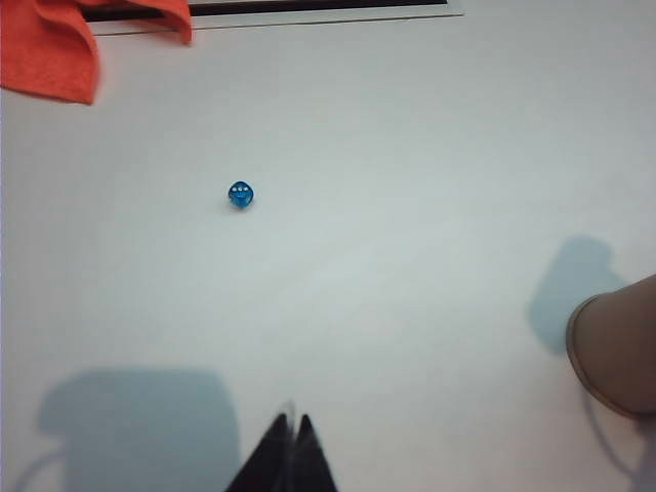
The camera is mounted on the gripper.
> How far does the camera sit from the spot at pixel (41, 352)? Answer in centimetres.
23.6 cm
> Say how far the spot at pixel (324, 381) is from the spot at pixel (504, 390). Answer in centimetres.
9.9 cm
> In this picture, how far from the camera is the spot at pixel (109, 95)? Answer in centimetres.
31.5 cm
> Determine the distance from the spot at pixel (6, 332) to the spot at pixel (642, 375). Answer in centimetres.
31.9 cm
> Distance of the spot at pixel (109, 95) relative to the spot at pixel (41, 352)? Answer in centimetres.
17.4 cm
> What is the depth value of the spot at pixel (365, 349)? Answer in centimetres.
25.6 cm
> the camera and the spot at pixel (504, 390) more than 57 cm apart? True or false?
false
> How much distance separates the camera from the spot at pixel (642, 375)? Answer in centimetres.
22.9 cm
